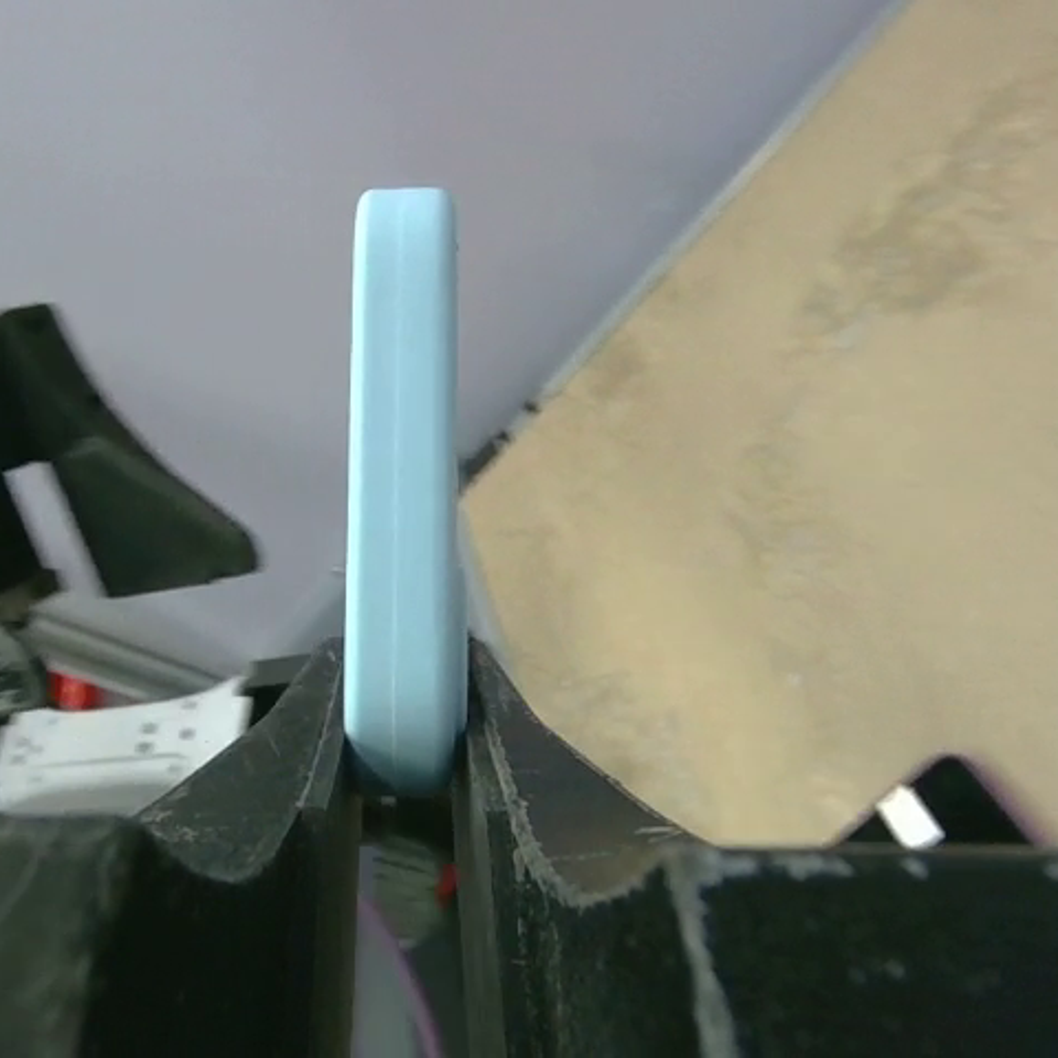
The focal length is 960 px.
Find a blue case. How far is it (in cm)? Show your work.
Pixel: (408, 627)
Opposite edges: (405, 190), (405, 794)
Apparent size = 794 − 190 = 604 px
True size ≈ 6.7 cm
Distance from the camera = focal length × true size / apparent size = 960 × 6.7 / 604 = 10.6 cm
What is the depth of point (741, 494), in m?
0.47
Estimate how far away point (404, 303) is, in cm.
10.5
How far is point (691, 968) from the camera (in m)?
0.03
